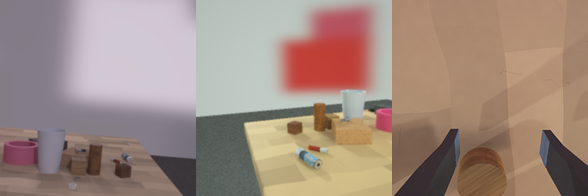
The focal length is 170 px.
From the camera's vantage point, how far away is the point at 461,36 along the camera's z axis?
0.138 metres

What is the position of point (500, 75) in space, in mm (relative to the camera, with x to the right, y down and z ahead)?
(9, -20, 149)

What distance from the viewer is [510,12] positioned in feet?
0.451

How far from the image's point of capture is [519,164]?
6.79 inches

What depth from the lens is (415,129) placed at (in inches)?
6.05

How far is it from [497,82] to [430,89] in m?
0.058

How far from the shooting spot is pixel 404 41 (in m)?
0.136

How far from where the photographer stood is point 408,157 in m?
0.160

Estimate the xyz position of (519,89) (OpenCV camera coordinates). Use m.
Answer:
(0.026, -0.008, 0.153)

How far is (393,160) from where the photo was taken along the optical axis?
15.9 cm

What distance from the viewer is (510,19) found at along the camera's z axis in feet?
0.454

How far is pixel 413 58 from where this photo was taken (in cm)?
13.9

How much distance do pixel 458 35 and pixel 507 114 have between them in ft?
0.263

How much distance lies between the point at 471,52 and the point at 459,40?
0.046 feet

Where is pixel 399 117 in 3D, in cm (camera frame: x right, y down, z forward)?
(-7.8, 1.7, 15.0)

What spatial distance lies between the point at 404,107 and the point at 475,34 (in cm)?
8.6
